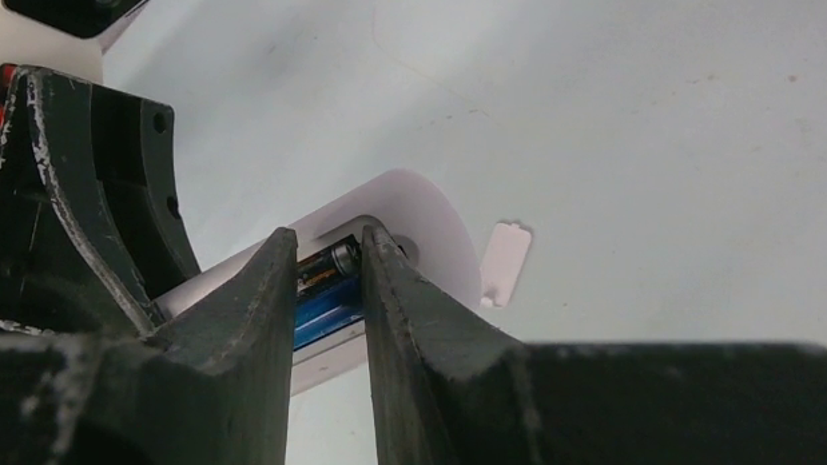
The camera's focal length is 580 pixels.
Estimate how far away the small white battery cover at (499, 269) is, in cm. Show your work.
Physical span ~ 6.4 cm
Endpoints: (486, 305), (517, 223)
Span in pixels = sqrt((517 - 486)**2 + (305 - 223)**2) = 88 px
Distance from the camera = focal length * physical span / span in pixels = 580 * 6.4 / 88 = 42.2 cm
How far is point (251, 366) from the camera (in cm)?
6.1
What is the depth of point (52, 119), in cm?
17.0
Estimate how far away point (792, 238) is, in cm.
36.5
